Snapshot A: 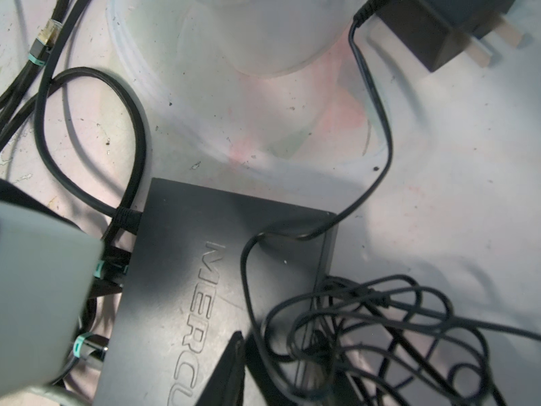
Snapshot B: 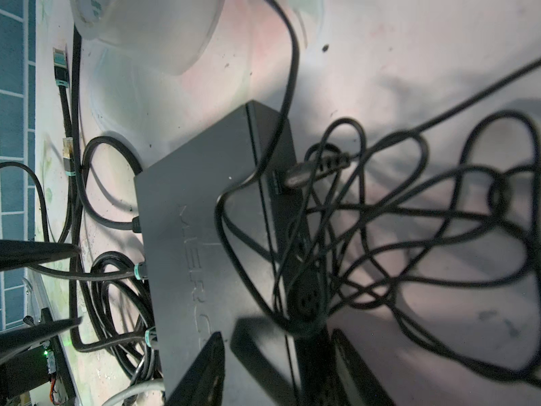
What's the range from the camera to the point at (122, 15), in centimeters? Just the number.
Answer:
10.8
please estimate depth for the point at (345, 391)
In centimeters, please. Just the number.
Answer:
7.0
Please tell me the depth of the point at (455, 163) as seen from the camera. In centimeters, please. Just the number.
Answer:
6.8
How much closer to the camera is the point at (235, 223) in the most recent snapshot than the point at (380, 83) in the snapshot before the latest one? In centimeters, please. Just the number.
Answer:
4.3
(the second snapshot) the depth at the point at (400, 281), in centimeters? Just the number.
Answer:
7.7
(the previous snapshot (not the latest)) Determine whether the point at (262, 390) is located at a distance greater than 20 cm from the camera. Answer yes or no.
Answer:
no
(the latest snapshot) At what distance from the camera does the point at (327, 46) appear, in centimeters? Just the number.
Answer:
9.2
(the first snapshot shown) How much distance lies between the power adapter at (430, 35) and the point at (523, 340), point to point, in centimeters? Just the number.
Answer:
12.6
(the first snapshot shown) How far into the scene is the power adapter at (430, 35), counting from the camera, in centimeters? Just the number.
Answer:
10.3
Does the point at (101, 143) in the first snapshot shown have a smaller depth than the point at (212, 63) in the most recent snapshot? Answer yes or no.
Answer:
no
